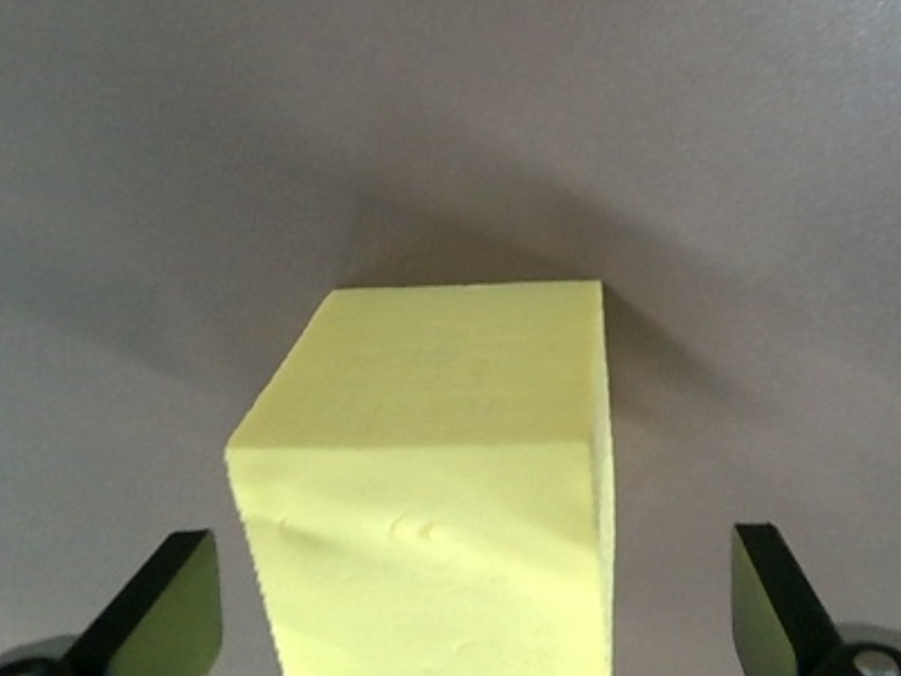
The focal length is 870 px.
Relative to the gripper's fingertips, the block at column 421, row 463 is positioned 0.8 centimeters left, 2.3 centimeters up and 1.7 centimeters back.
